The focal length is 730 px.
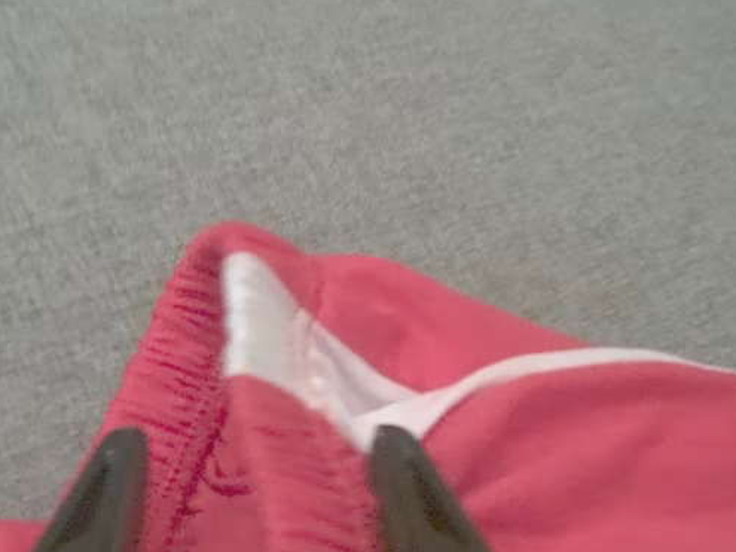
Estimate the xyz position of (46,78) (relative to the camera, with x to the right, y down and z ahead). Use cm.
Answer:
(-6.3, -3.9, 14.3)

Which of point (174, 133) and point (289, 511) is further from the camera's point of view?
point (174, 133)

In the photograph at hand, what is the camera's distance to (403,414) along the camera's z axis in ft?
0.367

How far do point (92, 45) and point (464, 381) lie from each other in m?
0.102

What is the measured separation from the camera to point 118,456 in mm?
89

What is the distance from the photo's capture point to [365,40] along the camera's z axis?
0.579 ft

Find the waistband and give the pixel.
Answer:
(271, 530)

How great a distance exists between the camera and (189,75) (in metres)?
0.155

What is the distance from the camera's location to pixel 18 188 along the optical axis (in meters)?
0.128

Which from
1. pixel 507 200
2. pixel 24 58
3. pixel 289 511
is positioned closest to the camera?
pixel 289 511

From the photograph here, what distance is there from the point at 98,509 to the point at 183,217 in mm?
68

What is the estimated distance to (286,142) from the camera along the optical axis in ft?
0.505

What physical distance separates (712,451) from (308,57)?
0.370 feet

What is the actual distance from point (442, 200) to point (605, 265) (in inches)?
1.51

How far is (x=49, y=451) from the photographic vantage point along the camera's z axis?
107 millimetres

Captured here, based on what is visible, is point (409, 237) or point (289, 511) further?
point (409, 237)

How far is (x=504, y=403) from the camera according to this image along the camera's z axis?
0.381 feet

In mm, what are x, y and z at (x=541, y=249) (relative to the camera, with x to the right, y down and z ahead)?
(36, -5, 162)
